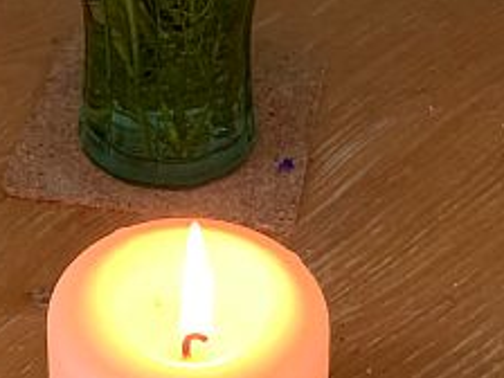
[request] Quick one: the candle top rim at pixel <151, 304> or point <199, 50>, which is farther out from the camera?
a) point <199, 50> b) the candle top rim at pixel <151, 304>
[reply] a)
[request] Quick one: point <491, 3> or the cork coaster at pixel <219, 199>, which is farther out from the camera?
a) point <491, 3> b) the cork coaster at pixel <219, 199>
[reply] a)
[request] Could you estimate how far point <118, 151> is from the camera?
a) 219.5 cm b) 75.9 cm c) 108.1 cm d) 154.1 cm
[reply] b)
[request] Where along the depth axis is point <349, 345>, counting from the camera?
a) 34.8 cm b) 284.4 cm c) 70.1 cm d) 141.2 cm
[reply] c)
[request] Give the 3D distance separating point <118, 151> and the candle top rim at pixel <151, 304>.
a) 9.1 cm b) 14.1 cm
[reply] b)
